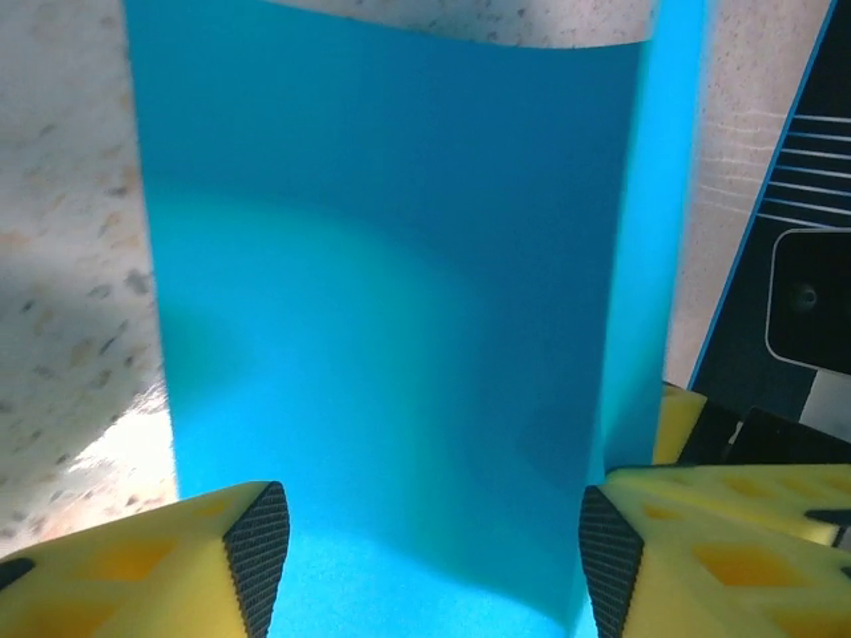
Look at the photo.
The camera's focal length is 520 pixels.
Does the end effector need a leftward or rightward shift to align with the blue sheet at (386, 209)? left
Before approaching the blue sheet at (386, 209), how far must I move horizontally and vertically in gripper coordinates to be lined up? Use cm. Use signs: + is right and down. (-1.2, -4.0)
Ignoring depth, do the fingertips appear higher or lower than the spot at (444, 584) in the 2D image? higher
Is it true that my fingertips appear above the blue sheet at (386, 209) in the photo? no
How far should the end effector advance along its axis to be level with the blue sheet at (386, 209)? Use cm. 5.4
